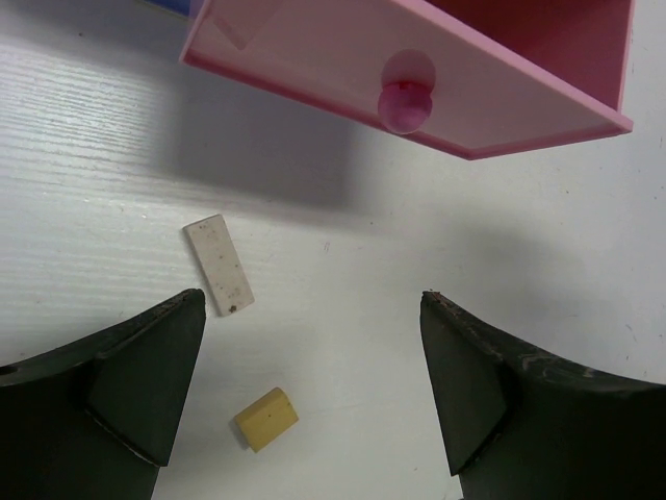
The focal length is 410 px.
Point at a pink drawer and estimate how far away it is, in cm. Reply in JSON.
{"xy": [477, 78], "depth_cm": 12.6}
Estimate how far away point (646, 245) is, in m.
0.487
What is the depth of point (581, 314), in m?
0.422
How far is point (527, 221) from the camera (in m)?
0.372
